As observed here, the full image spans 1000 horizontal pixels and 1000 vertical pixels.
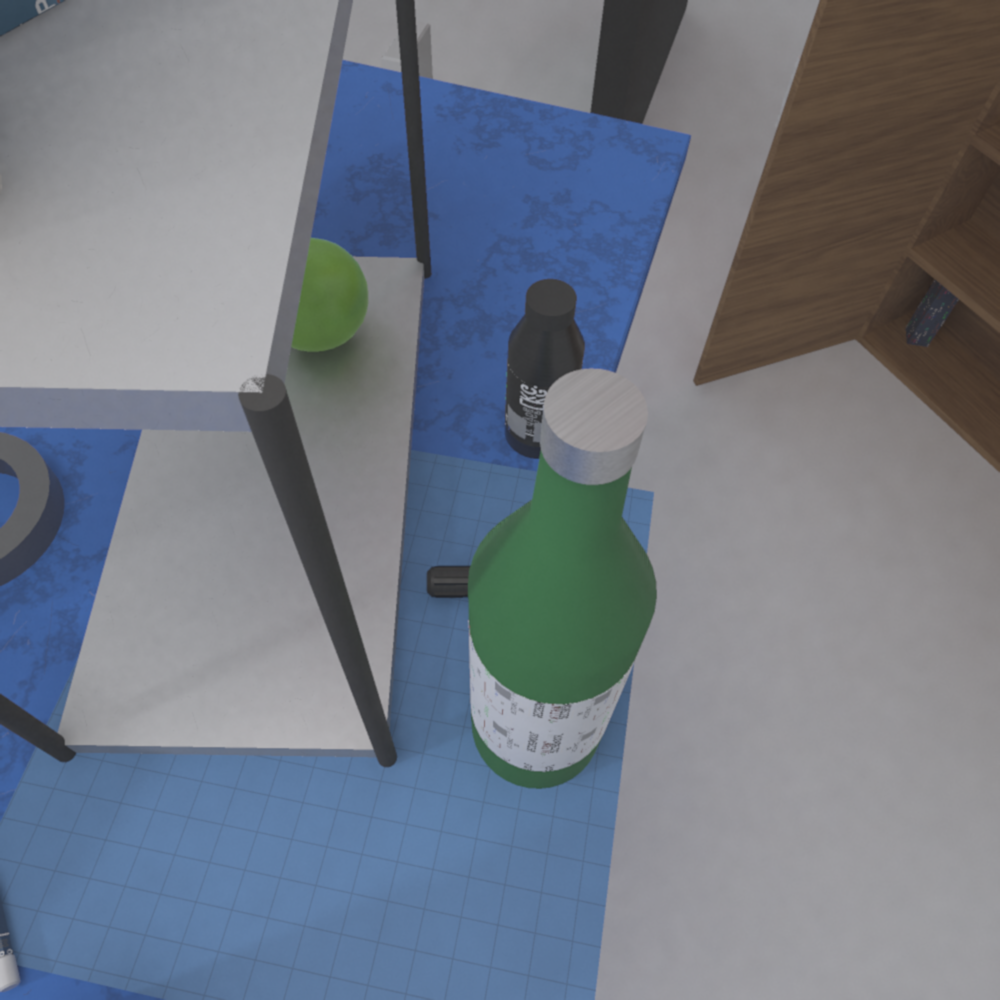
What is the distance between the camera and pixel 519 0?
234.2 cm

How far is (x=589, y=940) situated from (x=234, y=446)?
0.374m

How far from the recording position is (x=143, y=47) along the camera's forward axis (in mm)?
280

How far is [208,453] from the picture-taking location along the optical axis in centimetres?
57.8

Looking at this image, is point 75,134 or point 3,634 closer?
point 75,134

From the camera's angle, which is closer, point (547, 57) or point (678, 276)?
point (678, 276)

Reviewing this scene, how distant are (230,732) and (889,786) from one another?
111.0cm

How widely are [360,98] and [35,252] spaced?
661 millimetres

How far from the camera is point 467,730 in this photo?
501 mm

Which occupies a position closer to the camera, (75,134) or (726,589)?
(75,134)

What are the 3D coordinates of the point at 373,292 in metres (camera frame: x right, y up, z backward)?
(-0.097, 0.159, -0.658)

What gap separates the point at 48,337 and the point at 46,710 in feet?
1.197

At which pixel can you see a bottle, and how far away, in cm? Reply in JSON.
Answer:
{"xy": [539, 360], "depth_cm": 51.9}

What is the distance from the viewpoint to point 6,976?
1.388ft

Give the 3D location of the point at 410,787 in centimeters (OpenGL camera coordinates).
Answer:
(-5.0, -16.2, -48.3)

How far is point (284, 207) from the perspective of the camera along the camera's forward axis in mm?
242

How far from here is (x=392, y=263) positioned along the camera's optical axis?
2.215ft

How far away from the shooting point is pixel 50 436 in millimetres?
604
